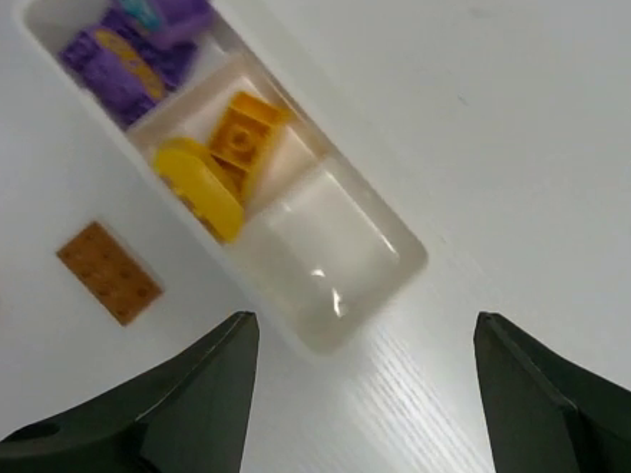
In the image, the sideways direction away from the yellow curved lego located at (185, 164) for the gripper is right.
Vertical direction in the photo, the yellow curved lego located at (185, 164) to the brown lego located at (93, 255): down.
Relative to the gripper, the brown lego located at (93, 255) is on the left.
